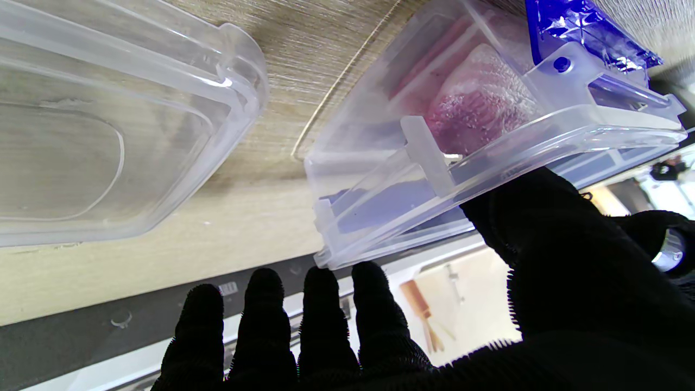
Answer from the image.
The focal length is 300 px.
For the lid at 109,135 versus the spot at pixel 131,278, the deeper object is the spot at pixel 131,278.
The spot at pixel 105,178 is at a depth of 5 inches.
Ranking the spot at pixel 60,231 and the spot at pixel 533,154 by depth, the farther comes out as the spot at pixel 60,231.
Relative to the camera, the spot at pixel 37,240 sits at a depth of 7 inches.
The distance between the lens and the spot at pixel 69,52 is 3 inches.
The actual distance between the spot at pixel 533,154 and the spot at pixel 105,178 is close to 7 inches.
Looking through the camera, the spot at pixel 330,232 is about 5 inches away.
